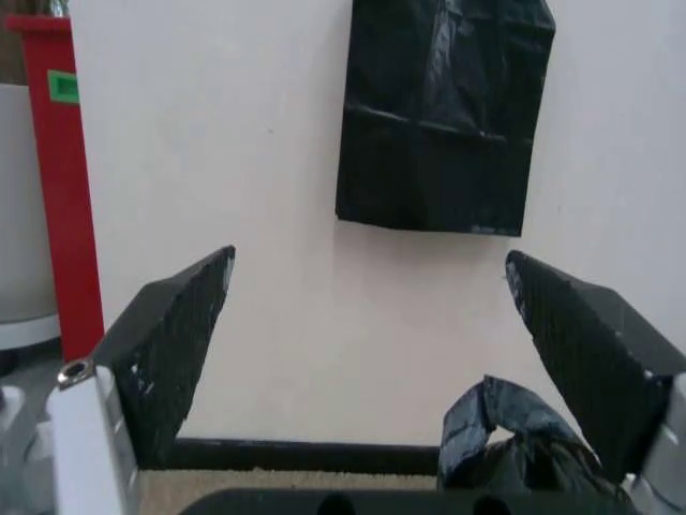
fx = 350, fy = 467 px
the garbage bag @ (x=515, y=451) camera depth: 38 cm
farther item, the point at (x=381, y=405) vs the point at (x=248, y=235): the point at (x=381, y=405)
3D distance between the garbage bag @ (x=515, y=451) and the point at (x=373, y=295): 30 cm
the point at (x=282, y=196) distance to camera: 55 cm
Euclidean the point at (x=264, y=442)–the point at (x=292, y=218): 34 cm
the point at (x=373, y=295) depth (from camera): 62 cm
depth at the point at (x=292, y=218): 57 cm
